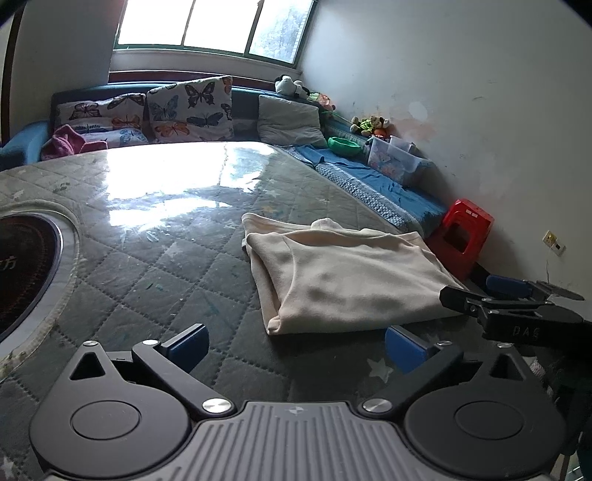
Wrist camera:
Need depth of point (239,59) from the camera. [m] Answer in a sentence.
From the viewpoint of this photo, point (239,59) is 2.18 m away.
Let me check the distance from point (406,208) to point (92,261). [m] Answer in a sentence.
As the crow flies, point (406,208) to point (92,261) is 1.58 m.
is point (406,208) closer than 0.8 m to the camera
No.
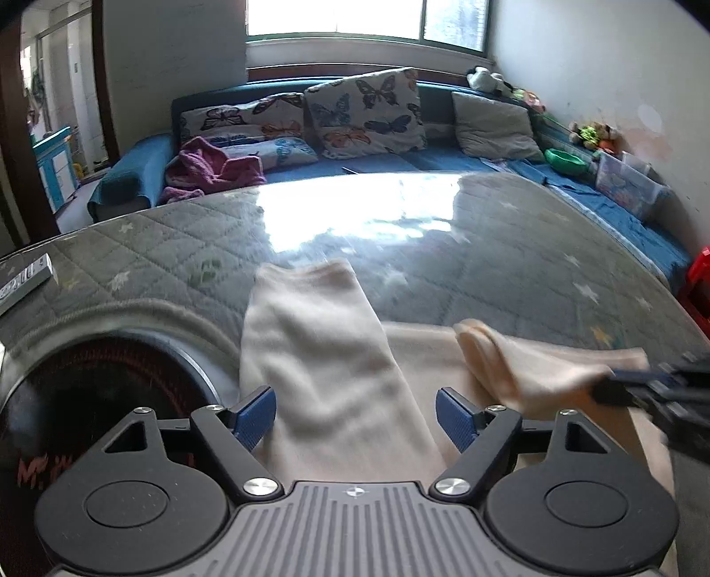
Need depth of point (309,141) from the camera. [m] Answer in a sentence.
From the viewpoint of this photo, point (309,141) is 1.47 m away.
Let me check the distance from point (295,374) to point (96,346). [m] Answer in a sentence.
As the crow flies, point (295,374) to point (96,346) is 0.17 m.
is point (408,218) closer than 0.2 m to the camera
No.
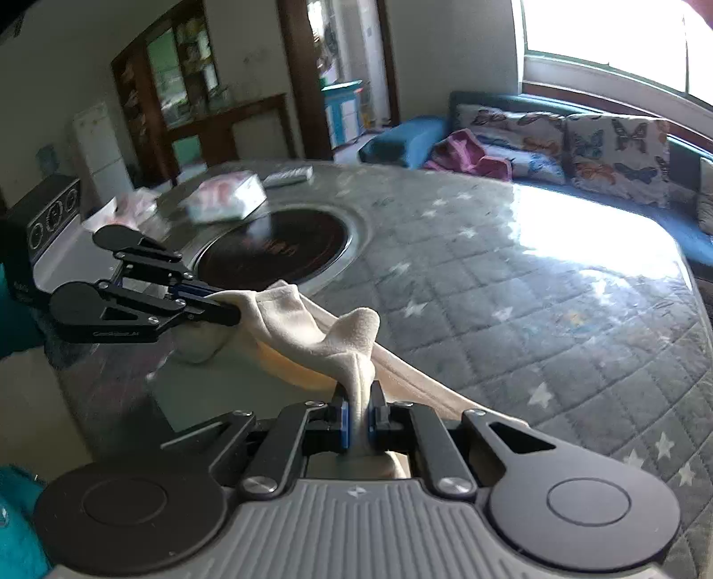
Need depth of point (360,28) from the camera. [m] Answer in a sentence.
From the viewpoint of this photo, point (360,28) is 3.08 m away.
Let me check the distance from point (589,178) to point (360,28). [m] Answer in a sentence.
As the crow flies, point (589,178) to point (360,28) is 3.63 m.
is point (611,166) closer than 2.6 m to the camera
Yes.
